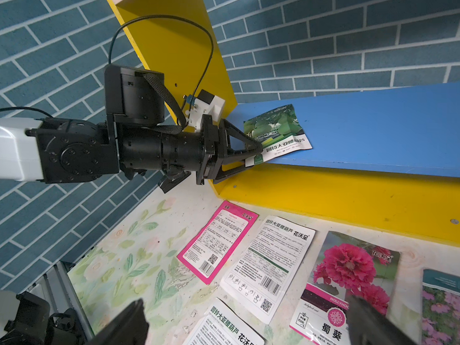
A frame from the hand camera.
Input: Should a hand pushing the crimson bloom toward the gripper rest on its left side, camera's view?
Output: no
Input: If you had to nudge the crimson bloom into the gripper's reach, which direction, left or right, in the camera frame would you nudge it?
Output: left
